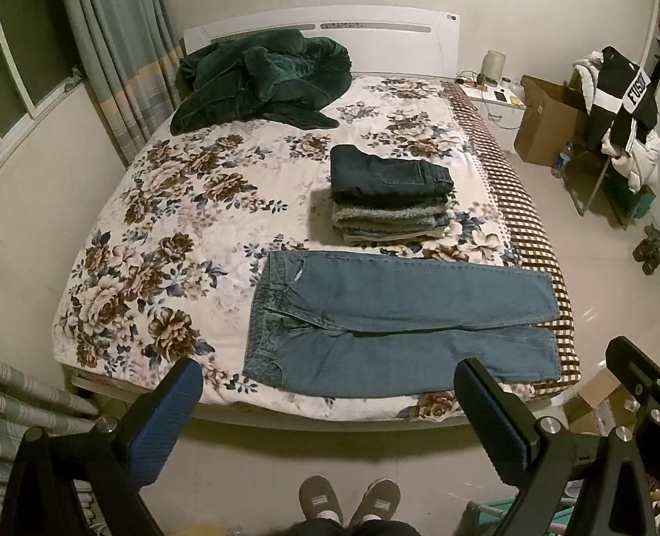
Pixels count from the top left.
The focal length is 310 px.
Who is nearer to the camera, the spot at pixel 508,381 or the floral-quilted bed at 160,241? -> spot at pixel 508,381
